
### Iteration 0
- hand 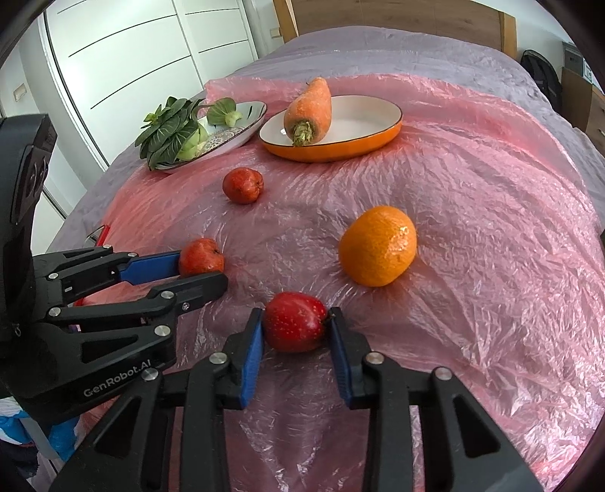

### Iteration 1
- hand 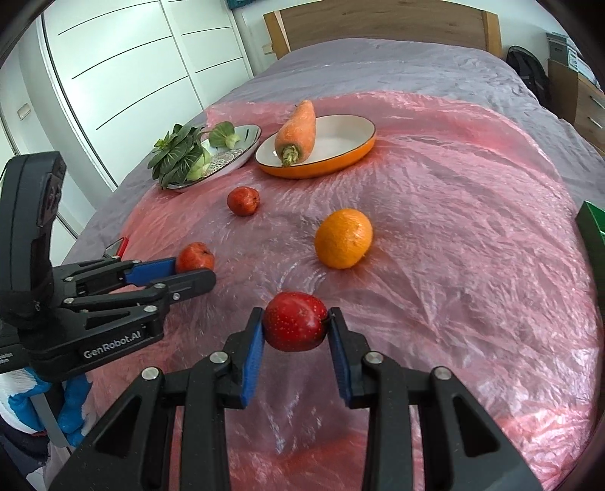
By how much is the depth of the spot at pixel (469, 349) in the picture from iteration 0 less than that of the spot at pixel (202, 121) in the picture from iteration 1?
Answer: 50.7 cm.

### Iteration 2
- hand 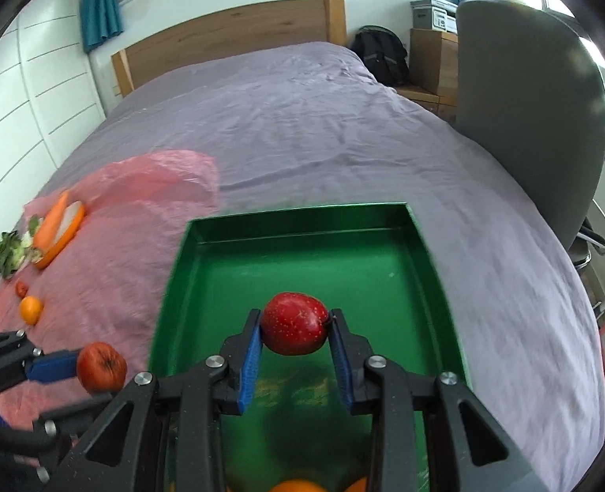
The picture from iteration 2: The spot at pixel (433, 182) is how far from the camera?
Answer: Approx. 28.1 cm.

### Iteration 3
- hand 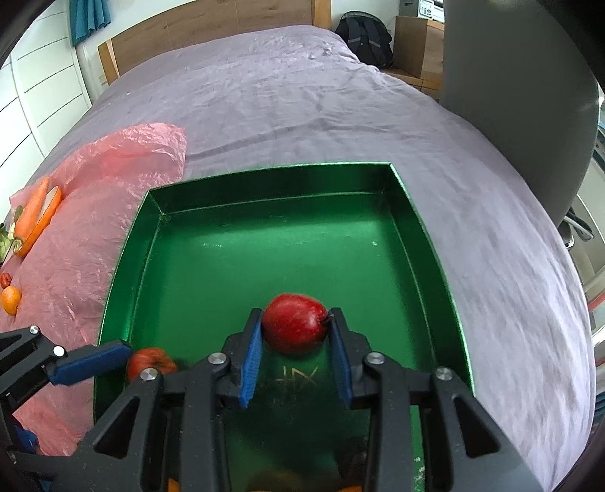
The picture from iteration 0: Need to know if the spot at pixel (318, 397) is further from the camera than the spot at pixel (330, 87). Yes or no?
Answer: No.
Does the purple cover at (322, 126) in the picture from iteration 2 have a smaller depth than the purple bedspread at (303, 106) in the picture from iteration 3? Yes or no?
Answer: No.
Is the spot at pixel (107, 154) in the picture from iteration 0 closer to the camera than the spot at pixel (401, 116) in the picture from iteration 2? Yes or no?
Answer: No.
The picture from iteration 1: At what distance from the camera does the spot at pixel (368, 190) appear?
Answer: Approx. 20.1 cm.
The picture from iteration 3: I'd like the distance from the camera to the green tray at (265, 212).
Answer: Approx. 19.0 cm.
